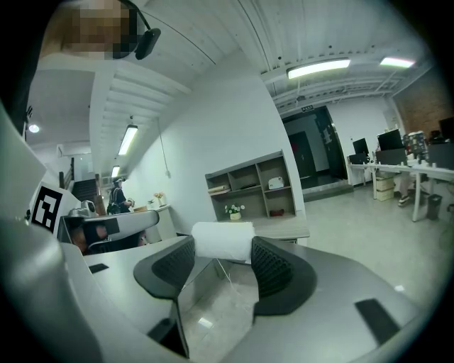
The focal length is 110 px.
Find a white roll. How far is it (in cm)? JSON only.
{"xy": [221, 238], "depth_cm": 7.6}
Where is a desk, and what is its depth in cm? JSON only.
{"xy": [284, 230], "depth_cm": 65.9}
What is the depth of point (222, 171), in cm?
116.1
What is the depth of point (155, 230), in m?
1.586
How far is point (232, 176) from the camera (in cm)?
114.1
